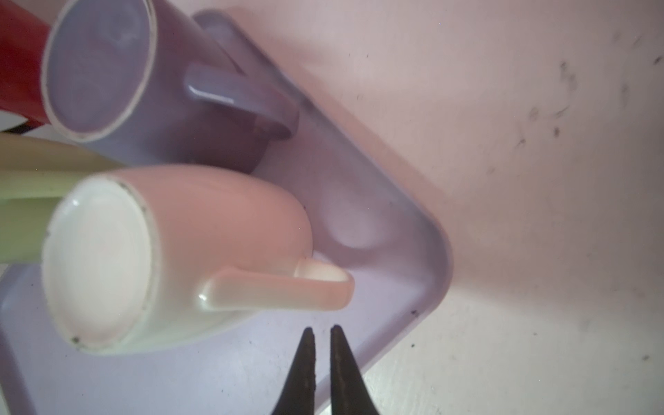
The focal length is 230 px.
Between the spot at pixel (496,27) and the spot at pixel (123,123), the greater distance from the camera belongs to the spot at pixel (496,27).
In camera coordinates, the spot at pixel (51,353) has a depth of 0.22 m.
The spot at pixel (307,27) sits 0.18 m from the camera.
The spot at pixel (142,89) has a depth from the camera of 0.09 m.
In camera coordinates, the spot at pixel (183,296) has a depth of 0.07 m.
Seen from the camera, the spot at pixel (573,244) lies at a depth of 0.12 m.
